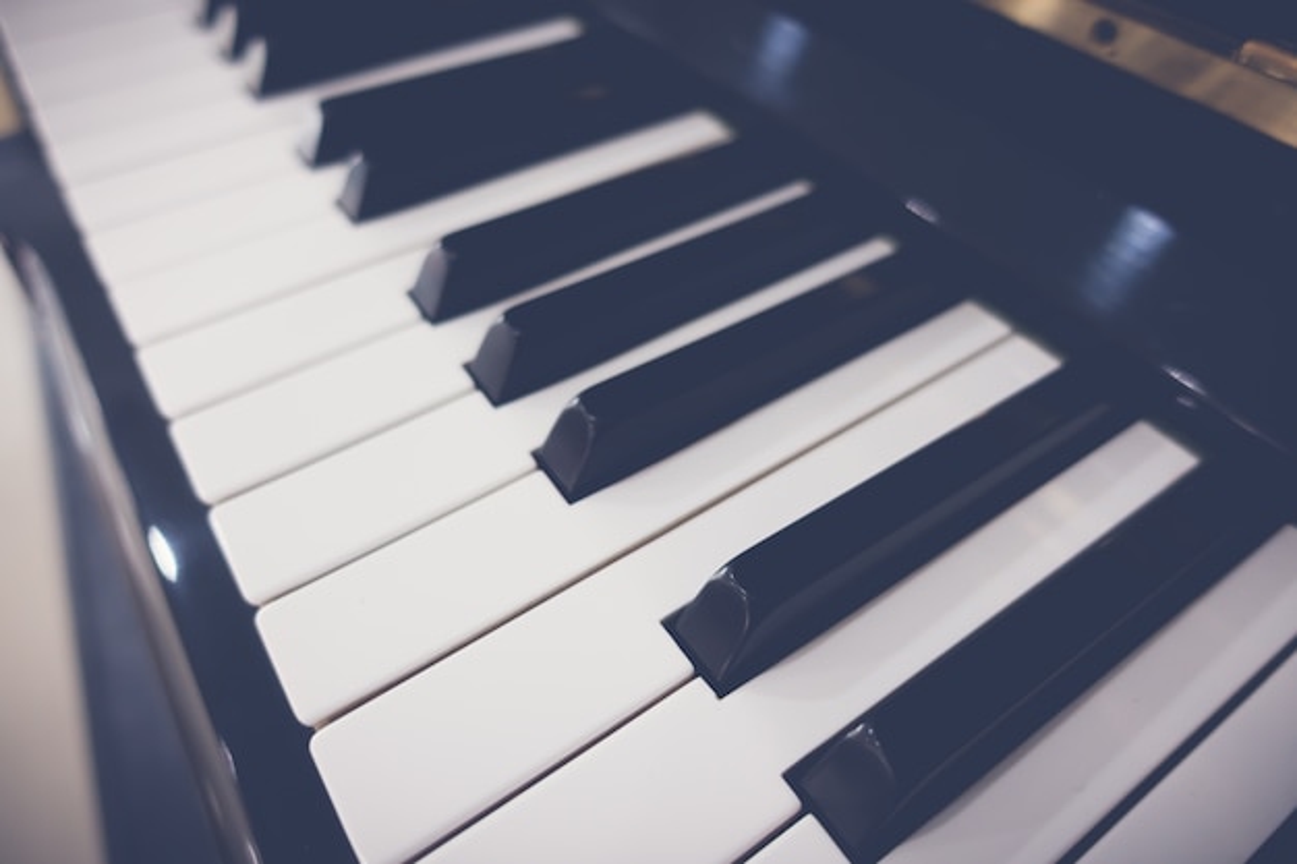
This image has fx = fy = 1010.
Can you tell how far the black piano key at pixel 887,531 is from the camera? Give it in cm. 17.1 centimetres
